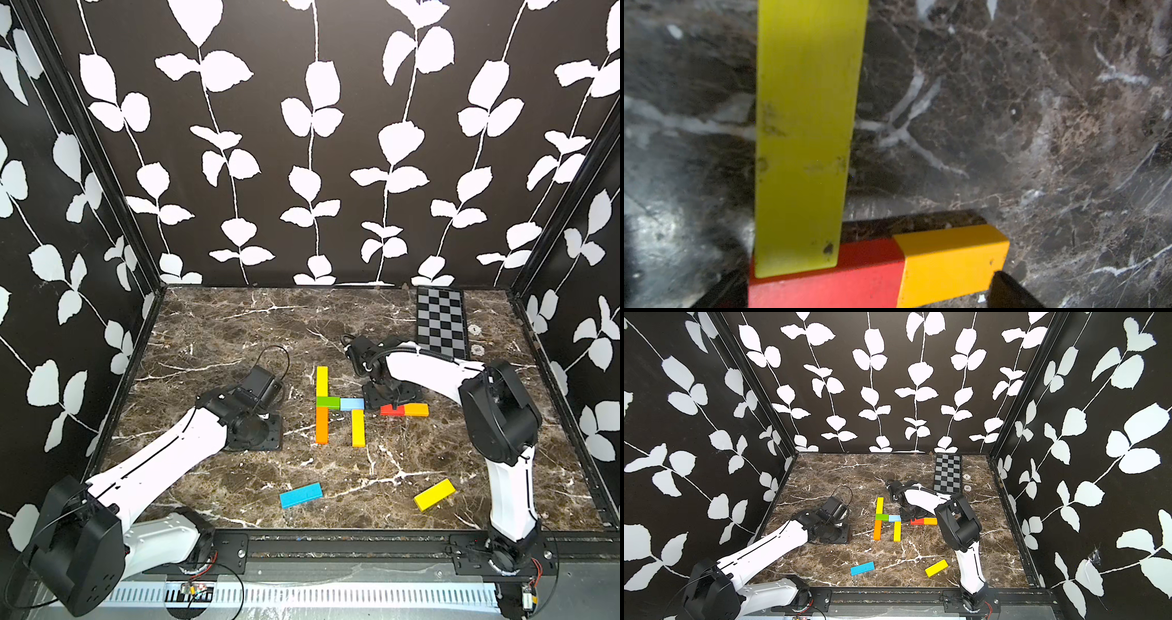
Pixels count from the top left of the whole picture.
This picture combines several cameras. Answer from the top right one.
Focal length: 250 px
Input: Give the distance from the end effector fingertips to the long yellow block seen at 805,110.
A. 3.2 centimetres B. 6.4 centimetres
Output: B.
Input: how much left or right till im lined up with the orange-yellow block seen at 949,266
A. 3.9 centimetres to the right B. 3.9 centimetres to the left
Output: A.
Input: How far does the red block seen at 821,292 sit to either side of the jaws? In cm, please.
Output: 1.8 centimetres to the left.
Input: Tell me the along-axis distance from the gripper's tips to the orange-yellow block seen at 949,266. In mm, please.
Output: 19 millimetres.
